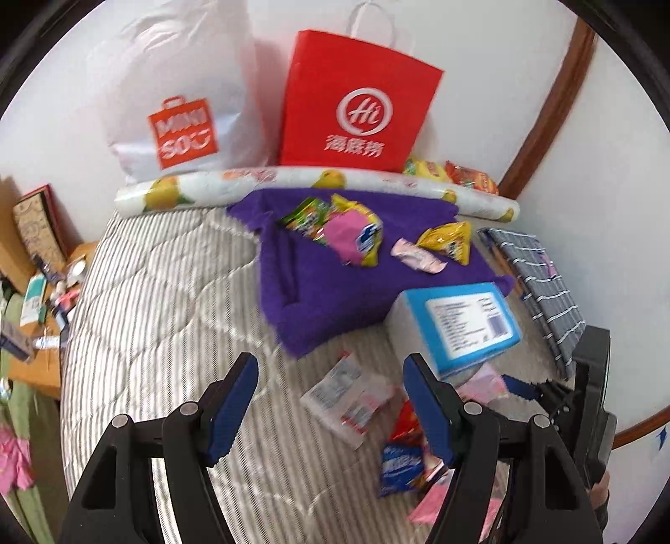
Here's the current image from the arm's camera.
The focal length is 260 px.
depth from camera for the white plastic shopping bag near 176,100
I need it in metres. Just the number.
0.211

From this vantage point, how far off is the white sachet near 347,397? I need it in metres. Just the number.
0.228

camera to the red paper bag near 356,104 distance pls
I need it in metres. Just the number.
0.311

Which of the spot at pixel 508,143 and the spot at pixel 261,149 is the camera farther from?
spot at pixel 508,143

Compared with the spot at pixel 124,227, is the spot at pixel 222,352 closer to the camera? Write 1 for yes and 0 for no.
1

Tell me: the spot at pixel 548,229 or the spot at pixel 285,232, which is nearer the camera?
spot at pixel 285,232

